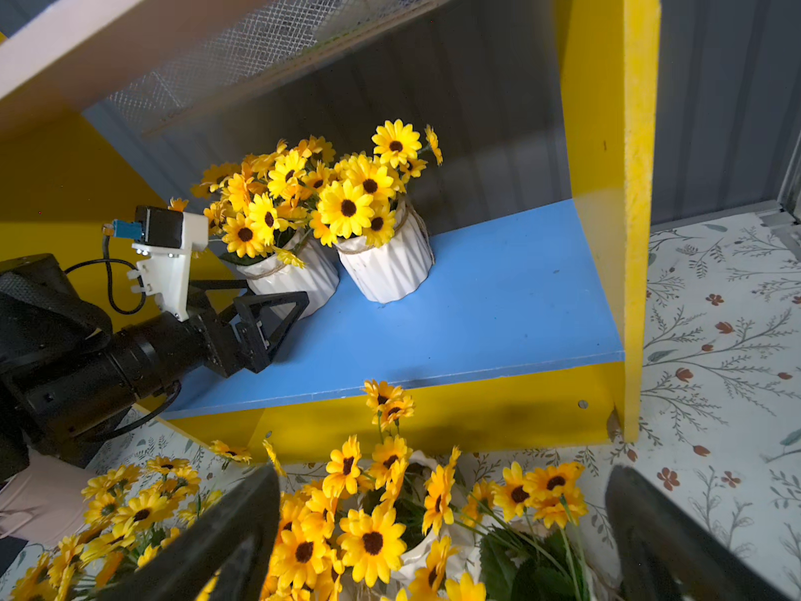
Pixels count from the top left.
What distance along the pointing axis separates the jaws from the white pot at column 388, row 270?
The white pot at column 388, row 270: 25.3 centimeters.
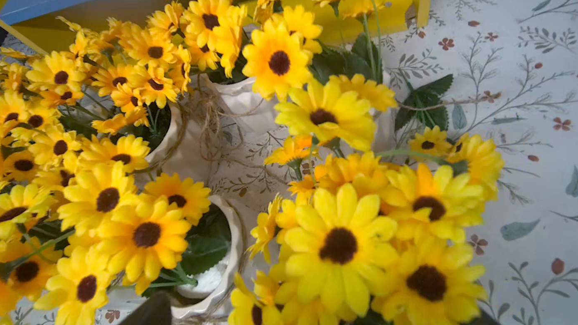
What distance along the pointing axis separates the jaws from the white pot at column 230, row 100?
The white pot at column 230, row 100: 22.0 centimeters.
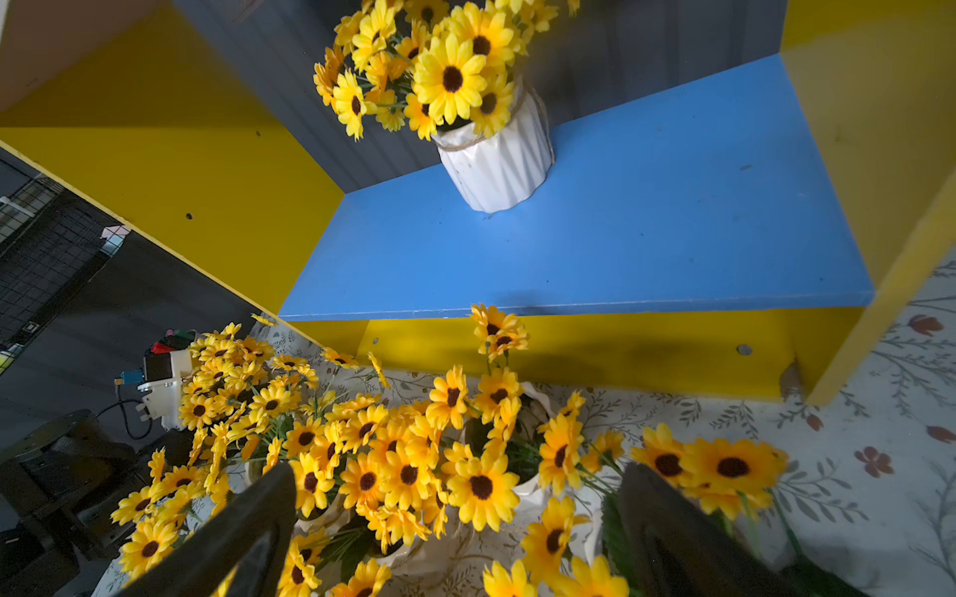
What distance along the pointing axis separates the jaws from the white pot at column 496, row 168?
The white pot at column 496, row 168: 22.6 centimeters.
